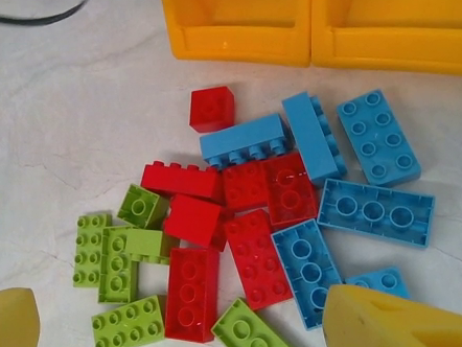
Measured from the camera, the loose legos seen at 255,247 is 11.3in away.
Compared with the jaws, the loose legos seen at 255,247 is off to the right.
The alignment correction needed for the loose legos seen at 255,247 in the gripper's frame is 2.2in right and 4.5in down.
